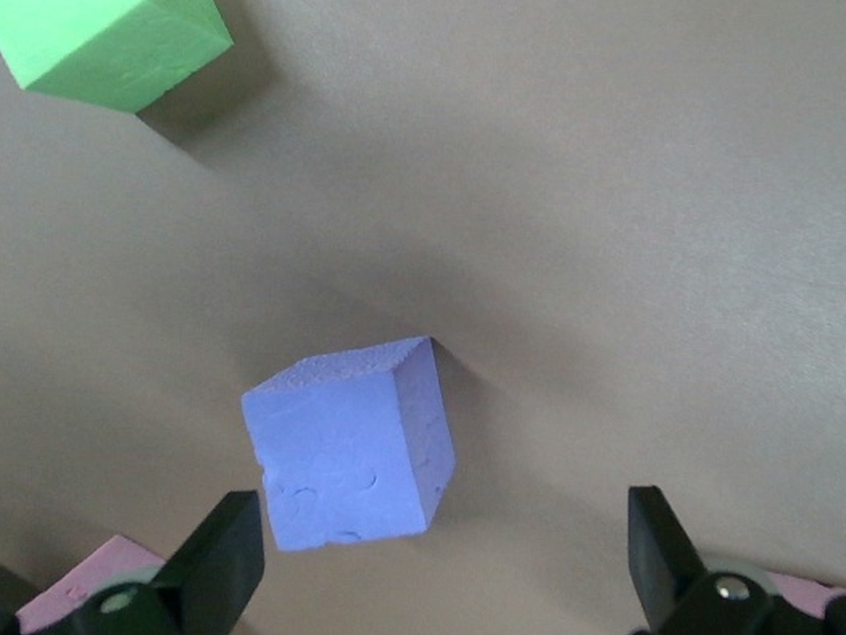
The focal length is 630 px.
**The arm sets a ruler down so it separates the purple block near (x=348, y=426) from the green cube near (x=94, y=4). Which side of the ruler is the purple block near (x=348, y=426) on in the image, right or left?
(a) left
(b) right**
(b) right

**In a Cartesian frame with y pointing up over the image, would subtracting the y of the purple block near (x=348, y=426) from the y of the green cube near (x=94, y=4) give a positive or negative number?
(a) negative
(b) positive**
(b) positive

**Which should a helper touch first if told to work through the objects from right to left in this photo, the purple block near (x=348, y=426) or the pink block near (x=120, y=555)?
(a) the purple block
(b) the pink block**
(a) the purple block

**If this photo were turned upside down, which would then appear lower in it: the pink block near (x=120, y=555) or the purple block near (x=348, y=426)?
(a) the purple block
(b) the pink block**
(a) the purple block

